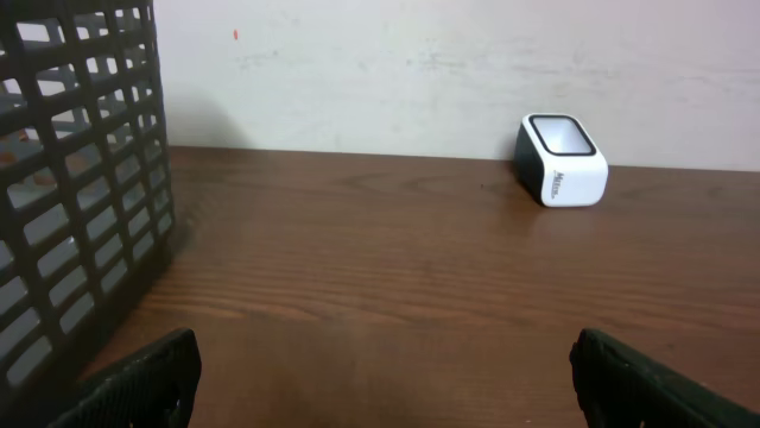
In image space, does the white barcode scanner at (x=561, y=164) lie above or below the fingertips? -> above
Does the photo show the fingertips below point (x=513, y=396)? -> no
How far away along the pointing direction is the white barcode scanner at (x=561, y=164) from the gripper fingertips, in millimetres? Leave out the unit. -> 381
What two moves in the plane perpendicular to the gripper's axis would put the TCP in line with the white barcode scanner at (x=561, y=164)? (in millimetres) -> 218 to the right, 80 down
